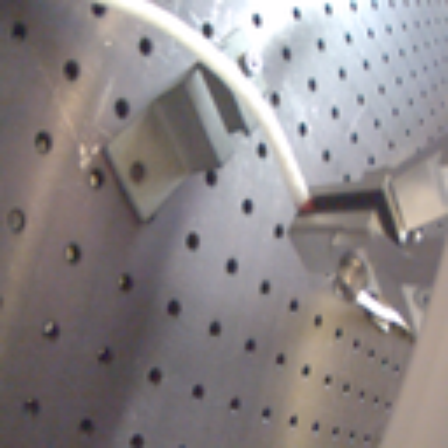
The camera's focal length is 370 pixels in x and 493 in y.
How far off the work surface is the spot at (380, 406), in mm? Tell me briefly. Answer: It's 0 millimetres up.
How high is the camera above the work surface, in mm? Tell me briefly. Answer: The camera is at 146 millimetres.
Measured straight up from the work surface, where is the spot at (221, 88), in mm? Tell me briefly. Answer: Its height is 21 millimetres.
